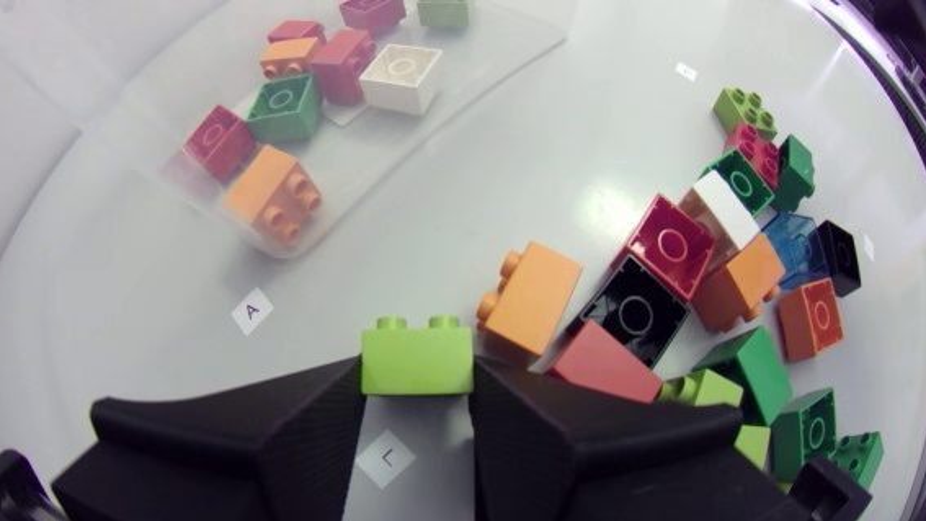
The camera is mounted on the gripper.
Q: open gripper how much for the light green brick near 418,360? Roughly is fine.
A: The span of the light green brick near 418,360 from edge to edge is 2cm.
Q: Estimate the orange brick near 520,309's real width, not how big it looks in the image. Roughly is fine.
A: The span of the orange brick near 520,309 from edge to edge is 2cm.
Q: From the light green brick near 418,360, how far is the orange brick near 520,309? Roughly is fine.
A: The 3D distance between the light green brick near 418,360 and the orange brick near 520,309 comes to 3cm.
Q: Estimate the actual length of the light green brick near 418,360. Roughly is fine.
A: In the real world, the longest dimension of the light green brick near 418,360 is about 3cm.
